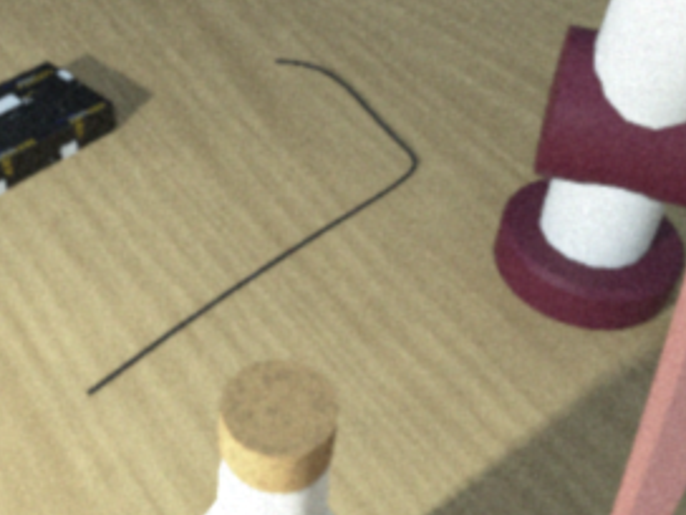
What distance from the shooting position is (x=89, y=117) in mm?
642

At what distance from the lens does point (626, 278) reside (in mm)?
556

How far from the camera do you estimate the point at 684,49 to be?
1.426ft

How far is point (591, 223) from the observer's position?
542mm

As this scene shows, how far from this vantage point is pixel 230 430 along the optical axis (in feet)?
0.74

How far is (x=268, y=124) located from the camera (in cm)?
69.2

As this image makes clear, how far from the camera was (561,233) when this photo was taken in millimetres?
561

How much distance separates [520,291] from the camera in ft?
1.89
